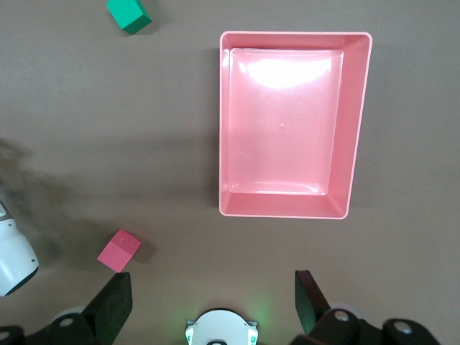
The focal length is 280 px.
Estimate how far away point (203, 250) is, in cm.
66.9
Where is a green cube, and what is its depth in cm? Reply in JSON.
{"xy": [131, 17], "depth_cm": 48.4}
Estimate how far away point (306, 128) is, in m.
0.571
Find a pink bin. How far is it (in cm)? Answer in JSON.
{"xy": [292, 86], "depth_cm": 54.8}
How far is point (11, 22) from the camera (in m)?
0.541
